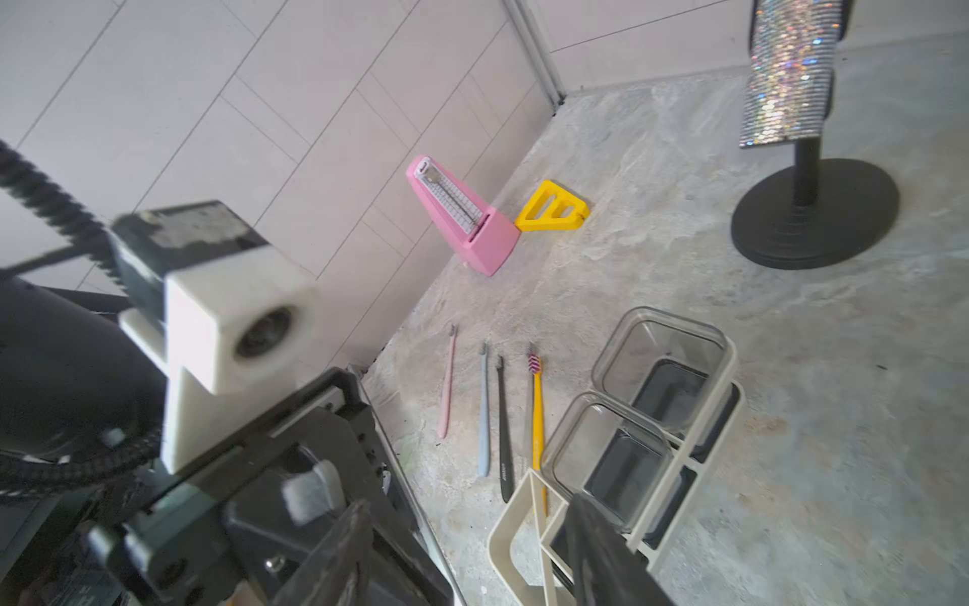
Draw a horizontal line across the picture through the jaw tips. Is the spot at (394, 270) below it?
no
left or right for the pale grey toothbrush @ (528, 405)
right
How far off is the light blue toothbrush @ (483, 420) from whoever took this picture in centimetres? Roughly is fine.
47
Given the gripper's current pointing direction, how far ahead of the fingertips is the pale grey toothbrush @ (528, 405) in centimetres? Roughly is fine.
28
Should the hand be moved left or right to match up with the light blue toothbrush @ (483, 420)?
right
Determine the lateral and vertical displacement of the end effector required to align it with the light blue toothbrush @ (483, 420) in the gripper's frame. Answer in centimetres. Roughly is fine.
2 to the right, 24 down
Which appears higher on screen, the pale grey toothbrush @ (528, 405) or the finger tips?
the pale grey toothbrush @ (528, 405)
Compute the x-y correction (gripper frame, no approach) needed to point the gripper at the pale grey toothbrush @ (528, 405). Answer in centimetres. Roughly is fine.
7 to the right, 20 down
